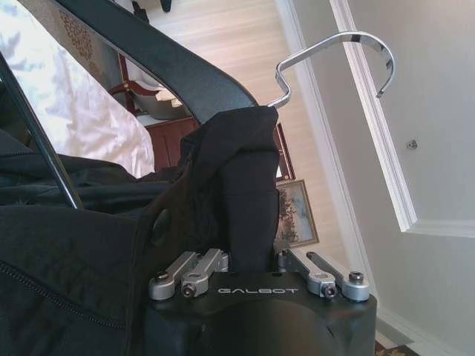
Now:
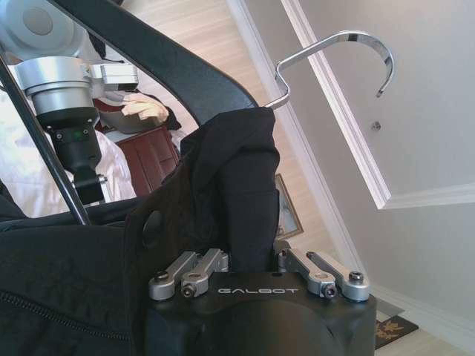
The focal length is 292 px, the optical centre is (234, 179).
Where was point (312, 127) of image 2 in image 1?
[344, 137]
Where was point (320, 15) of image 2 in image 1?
[370, 22]
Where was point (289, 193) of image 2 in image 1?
[309, 201]
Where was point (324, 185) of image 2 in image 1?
[347, 197]
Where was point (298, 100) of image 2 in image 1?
[331, 107]
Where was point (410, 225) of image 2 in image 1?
[434, 254]
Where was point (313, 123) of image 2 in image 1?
[345, 133]
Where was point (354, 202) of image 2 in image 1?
[376, 220]
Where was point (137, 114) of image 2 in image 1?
[170, 101]
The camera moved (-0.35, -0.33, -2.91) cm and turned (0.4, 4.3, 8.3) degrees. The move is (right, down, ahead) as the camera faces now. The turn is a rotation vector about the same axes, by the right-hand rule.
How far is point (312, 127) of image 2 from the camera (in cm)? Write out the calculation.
Same point in image 1: (344, 137)
Lens distortion: small
Corrected for the turn = (344, 137) rotated by (-0.4, -4.3, -8.3) degrees = (313, 127)
Shift in x = 313 - 312 = 1 px, too small to triangulate
Depth by eye ≈ 355.4 cm
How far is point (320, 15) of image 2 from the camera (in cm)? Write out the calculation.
Same point in image 1: (370, 22)
Lens distortion: small
Corrected for the turn = (370, 22) rotated by (-0.4, -4.3, -8.3) degrees = (321, 13)
Shift in y = 13 - 15 = -2 px, too small to triangulate
Depth by eye ≈ 272.7 cm
